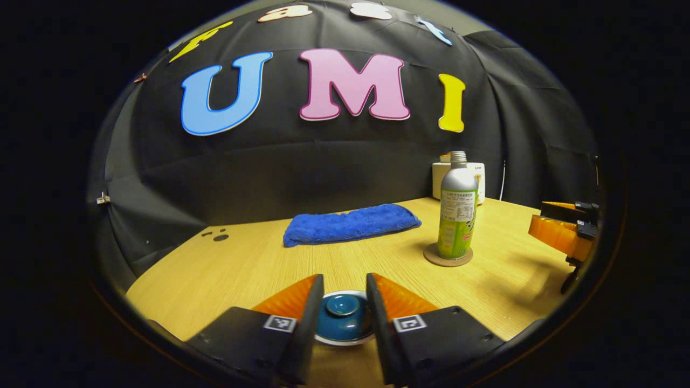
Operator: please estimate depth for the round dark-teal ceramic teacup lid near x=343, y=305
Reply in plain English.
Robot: Approximately 10.4 centimeters.
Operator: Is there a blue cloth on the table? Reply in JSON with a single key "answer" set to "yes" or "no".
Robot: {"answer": "yes"}
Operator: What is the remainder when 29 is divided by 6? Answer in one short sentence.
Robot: The remainder is 5.
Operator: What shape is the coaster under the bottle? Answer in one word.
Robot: Round
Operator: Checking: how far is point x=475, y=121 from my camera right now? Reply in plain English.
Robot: Close to 50.7 centimeters.
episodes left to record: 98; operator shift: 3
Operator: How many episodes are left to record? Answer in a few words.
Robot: 98 episodes
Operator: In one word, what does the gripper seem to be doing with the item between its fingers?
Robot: Grasping
